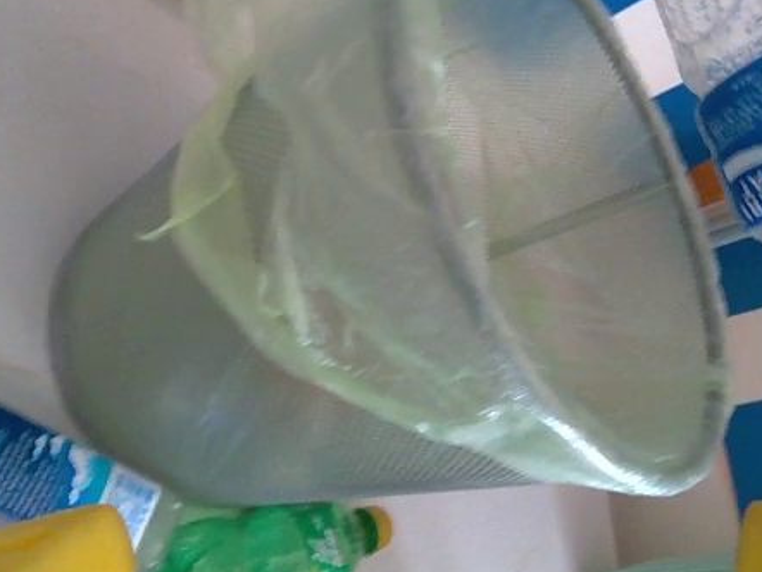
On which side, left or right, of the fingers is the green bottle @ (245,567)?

left

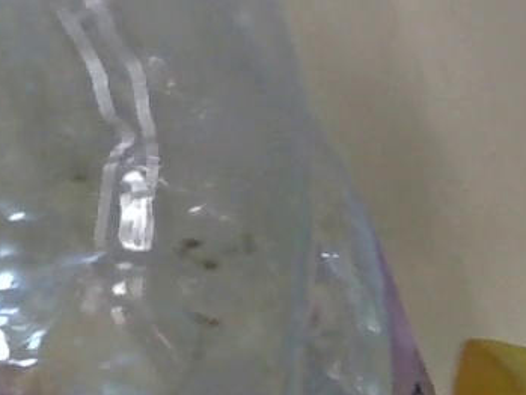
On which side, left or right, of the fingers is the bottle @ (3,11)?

left

